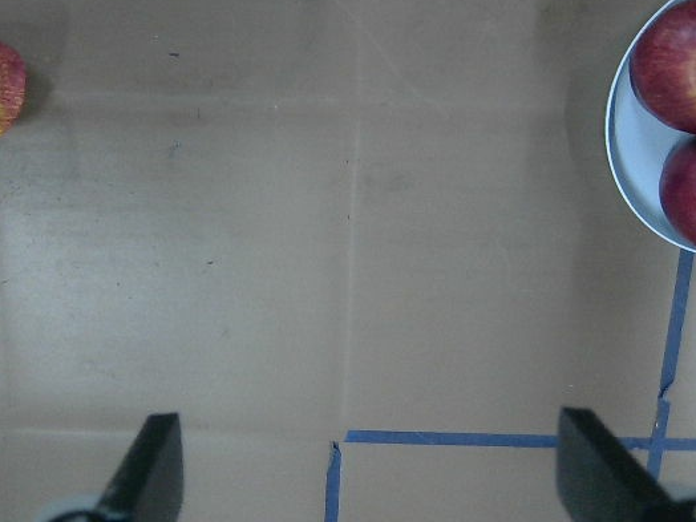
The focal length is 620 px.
how far r the fingers from the streaky red apple @ (687, 56)
about 28.4 cm
